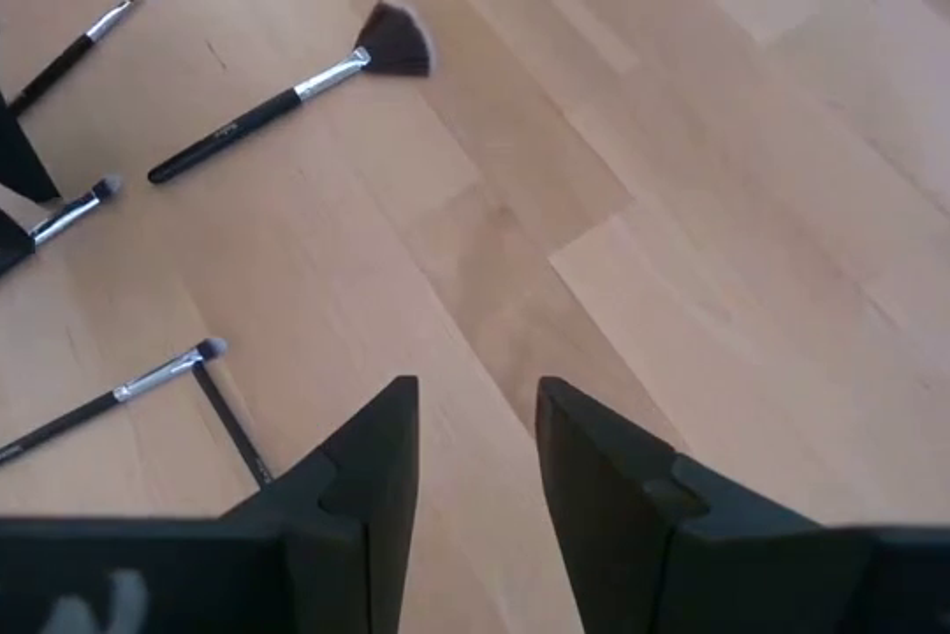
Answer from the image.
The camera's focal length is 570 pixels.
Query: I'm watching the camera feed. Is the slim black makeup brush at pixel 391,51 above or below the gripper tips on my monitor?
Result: above
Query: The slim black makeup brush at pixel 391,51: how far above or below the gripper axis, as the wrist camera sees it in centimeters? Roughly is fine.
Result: up 8 cm
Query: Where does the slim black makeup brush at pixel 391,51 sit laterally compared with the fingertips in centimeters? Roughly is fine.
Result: left 3 cm
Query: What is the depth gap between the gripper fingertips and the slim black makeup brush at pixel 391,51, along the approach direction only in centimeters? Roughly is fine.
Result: 22 cm
